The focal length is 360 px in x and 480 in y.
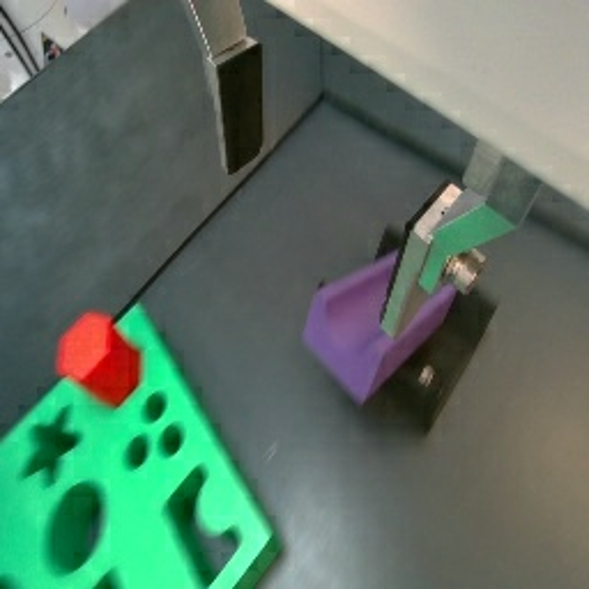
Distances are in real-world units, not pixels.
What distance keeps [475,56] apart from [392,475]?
0.980 feet

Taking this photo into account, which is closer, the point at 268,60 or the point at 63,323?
the point at 63,323

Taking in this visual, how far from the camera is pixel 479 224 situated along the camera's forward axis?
3.65 inches

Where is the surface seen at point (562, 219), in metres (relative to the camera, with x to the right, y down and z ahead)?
(0.286, -0.061, 0.371)

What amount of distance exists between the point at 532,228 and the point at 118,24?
50.4 cm

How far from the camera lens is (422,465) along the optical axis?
0.313 metres

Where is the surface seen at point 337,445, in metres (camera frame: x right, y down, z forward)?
(0.046, 0.103, 0.334)

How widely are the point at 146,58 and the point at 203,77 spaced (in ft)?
0.229

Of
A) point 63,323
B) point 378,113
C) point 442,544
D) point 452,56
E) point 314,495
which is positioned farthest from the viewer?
point 378,113

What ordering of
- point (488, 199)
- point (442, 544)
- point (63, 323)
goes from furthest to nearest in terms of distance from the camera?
point (63, 323), point (442, 544), point (488, 199)

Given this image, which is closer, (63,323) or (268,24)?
(63,323)

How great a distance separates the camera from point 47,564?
11.42 inches

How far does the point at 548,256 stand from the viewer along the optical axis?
36.9 centimetres

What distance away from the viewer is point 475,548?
0.281 metres

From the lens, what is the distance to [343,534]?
11.93 inches

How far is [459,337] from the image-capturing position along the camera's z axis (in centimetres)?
34.5

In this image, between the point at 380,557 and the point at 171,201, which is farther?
the point at 171,201

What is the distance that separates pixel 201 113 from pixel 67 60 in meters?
0.152

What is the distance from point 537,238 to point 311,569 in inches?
13.34

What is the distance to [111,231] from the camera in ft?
1.416

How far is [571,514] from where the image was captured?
278 millimetres

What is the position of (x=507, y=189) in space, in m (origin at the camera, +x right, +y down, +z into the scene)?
(0.053, -0.020, 0.086)
